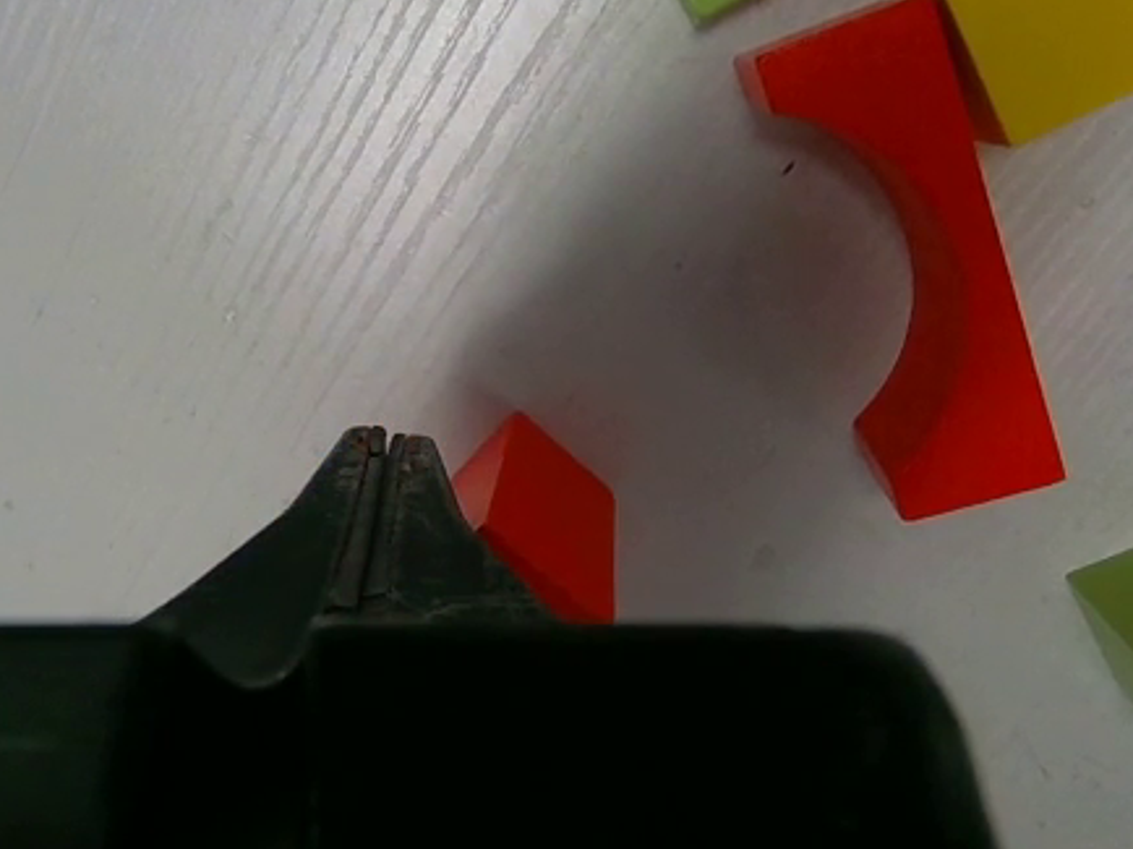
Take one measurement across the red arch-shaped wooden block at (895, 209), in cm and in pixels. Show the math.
Physical size ≈ 7.5 cm
Edges: (834, 24), (992, 498)
Size in pixels = √((992 − 834)² + (498 − 24)²) = 500 px
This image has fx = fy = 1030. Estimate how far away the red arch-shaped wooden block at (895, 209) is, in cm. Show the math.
Distance = focal length × physical size / size in pixels = 1030 × 7.5 / 500 = 15.4 cm
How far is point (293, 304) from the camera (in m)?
0.191
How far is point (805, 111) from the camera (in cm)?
14.5
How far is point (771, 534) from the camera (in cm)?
18.7
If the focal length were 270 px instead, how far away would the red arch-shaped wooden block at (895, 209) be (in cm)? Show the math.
Distance = focal length × physical size / size in pixels = 270 × 7.5 / 500 = 4.0 cm
